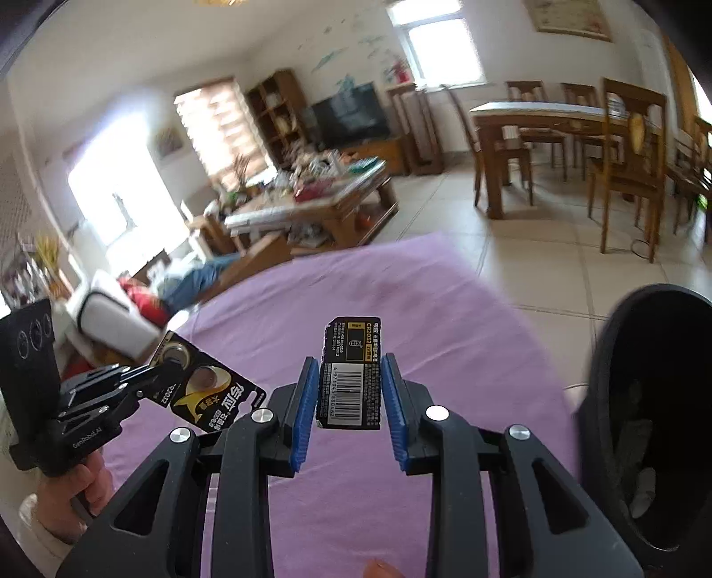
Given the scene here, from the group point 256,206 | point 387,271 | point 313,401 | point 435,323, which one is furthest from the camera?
point 256,206

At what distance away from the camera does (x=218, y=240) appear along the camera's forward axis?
2.95 meters

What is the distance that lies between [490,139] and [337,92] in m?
2.84

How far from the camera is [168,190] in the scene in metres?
3.07

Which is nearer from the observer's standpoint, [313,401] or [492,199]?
[313,401]

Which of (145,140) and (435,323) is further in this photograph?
(145,140)

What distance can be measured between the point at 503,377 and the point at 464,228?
188.6 centimetres

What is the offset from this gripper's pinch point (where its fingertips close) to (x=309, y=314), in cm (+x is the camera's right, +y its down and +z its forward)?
(-5.6, -1.7, 22.9)

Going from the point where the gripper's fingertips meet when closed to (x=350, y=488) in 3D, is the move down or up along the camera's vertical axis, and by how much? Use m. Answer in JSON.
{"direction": "down", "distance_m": 0.107}

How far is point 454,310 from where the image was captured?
0.883 ft

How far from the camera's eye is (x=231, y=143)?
12.059 feet

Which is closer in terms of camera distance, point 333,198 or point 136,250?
point 333,198

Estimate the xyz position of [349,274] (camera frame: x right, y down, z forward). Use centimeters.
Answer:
(-0.1, -3.4, 38.5)

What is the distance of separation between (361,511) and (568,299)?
4.658ft

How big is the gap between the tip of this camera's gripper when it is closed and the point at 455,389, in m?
0.12

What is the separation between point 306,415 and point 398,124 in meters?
3.58

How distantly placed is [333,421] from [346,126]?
405.4 centimetres

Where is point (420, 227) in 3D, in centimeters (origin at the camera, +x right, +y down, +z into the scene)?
(54.5, -56.6, 206.8)

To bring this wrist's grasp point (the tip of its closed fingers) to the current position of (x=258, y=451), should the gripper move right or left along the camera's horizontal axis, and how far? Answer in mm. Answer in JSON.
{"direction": "left", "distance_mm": 27}

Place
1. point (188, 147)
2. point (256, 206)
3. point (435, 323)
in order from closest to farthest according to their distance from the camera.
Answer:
1. point (435, 323)
2. point (256, 206)
3. point (188, 147)

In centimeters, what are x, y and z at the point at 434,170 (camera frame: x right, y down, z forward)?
(100.2, -154.2, 294.2)

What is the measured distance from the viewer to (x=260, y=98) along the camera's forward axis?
11.629 ft

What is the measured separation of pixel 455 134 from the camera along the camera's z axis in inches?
110.95

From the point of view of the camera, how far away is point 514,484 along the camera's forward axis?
4.9cm

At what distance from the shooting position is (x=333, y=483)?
181 mm

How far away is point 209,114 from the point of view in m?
3.22

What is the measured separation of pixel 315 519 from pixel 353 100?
3.98m
